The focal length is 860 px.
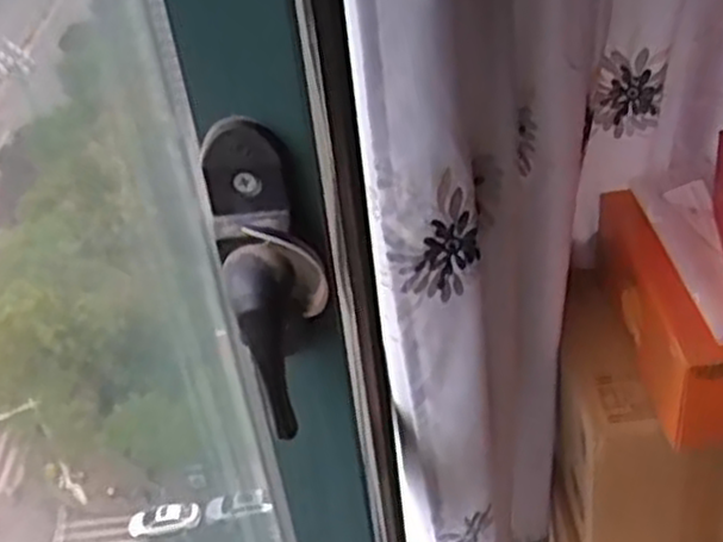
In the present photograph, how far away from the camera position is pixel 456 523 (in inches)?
41.38

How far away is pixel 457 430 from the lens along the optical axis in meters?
0.95

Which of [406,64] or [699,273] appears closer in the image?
[406,64]

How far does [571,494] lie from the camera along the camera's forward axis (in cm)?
123.7

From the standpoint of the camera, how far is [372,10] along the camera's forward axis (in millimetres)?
671

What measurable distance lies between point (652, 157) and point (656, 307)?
0.24 m

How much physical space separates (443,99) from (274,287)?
0.47m

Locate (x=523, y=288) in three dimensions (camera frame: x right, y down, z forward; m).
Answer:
(0.213, 0.023, 1.119)

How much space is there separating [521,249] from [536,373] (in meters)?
0.23

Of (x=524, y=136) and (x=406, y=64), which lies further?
(x=524, y=136)

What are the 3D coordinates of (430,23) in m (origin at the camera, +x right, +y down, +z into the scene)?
(0.056, -0.195, 0.688)

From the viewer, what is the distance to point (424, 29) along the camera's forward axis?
0.69m

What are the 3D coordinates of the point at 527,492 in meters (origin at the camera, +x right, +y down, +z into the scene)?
(0.262, 0.353, 1.341)

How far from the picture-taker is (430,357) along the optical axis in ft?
2.91

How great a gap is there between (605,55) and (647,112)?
0.11m

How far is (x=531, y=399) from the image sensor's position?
125.2cm

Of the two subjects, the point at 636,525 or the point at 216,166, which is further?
the point at 636,525

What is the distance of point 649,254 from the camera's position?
101.6 centimetres

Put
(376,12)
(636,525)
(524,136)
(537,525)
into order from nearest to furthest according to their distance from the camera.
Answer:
(376,12) < (524,136) < (636,525) < (537,525)

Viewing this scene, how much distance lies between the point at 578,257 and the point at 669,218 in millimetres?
198

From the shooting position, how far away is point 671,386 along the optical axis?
0.95 metres

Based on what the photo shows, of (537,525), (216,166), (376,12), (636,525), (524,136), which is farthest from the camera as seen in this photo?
(537,525)

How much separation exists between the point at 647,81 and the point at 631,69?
0.03 meters
